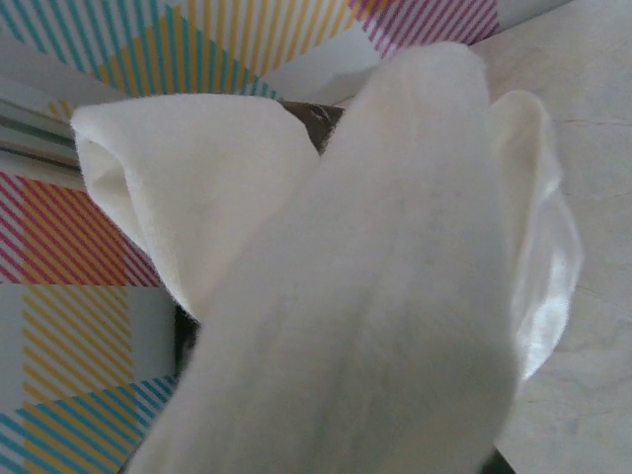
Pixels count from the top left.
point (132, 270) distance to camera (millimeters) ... 370
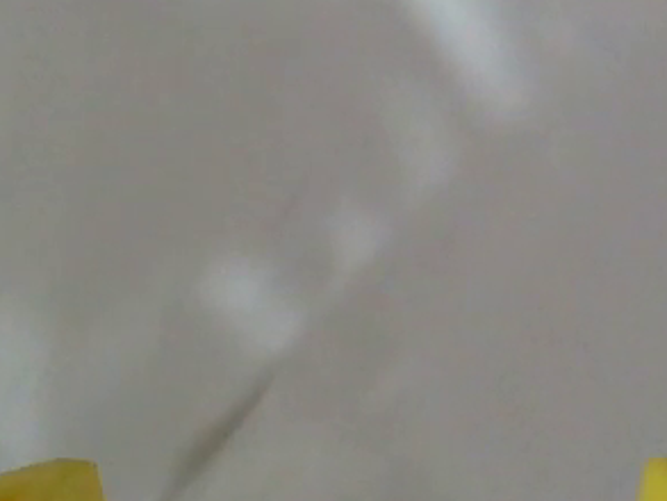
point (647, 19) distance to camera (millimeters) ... 221
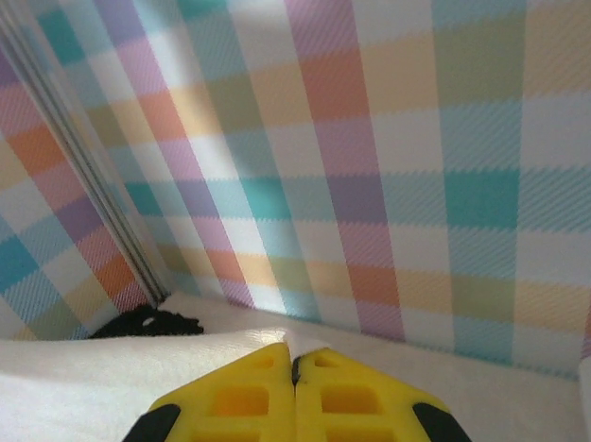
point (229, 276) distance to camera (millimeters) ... 860
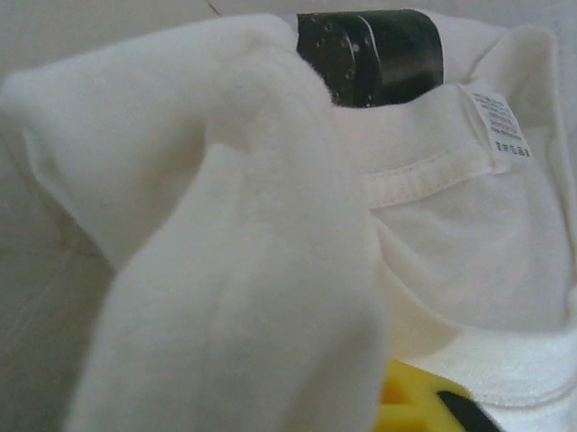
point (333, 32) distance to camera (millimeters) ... 96
